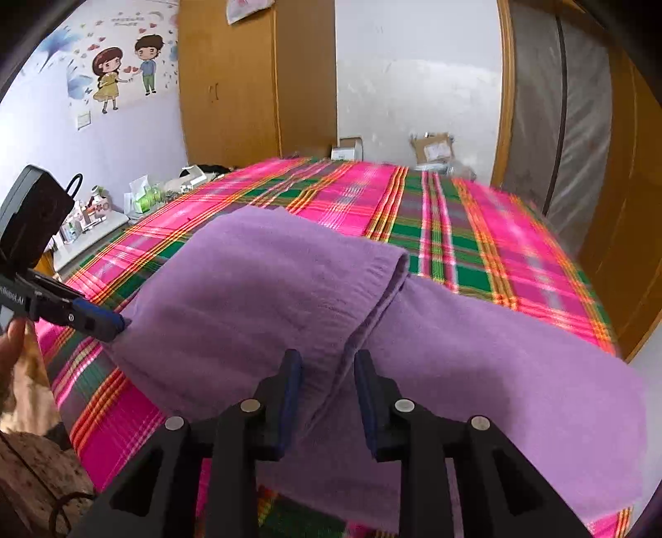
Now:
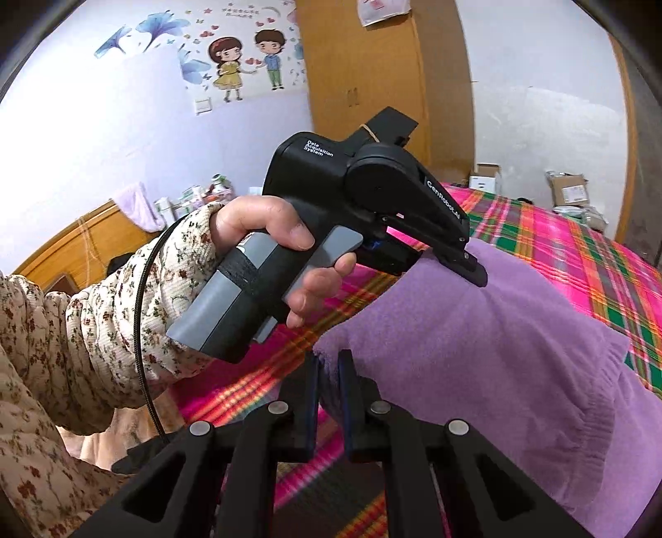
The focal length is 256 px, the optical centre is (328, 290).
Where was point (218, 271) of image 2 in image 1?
moved
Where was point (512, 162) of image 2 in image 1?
[374, 131]
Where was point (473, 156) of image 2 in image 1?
[336, 132]
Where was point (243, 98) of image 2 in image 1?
[118, 107]
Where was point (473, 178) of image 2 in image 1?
[333, 152]
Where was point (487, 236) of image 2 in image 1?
[275, 192]
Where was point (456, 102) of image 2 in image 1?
[314, 83]
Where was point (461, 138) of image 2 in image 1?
[319, 117]
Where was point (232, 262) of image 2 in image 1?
moved
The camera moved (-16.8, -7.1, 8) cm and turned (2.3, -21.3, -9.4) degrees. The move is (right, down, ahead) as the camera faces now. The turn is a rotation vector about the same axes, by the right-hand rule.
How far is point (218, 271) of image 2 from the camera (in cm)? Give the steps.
Same point in image 1: it moved, so can't triangulate
Estimated depth: about 12.6 cm
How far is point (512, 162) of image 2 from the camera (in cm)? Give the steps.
Same point in image 1: (374, 131)
Lens distortion: too large to triangulate
Estimated depth: about 101.8 cm
